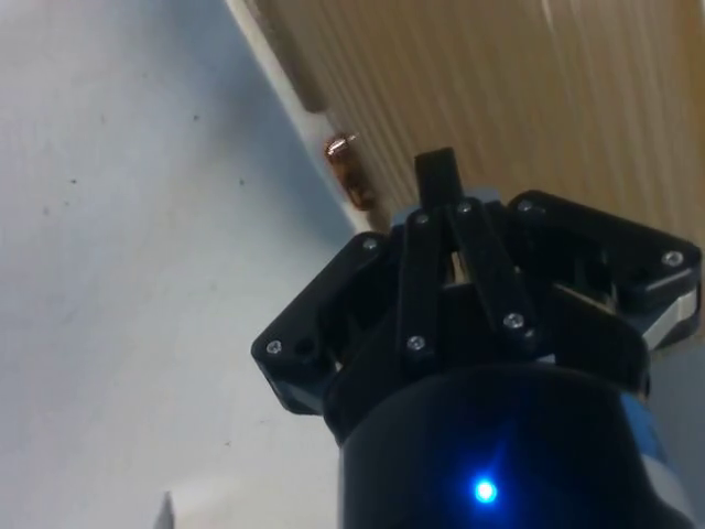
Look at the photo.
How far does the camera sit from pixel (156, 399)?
552 mm from the camera.

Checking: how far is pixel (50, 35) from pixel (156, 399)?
The distance is about 290 mm.

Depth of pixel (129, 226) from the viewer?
Depth: 466 mm.

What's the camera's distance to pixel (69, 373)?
It's about 513 mm away.

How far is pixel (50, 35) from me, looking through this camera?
Approximately 389 mm.

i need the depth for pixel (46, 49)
393 mm from the camera.

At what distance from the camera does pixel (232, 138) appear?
455 mm or so.

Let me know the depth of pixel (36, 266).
Roughly 460 mm.

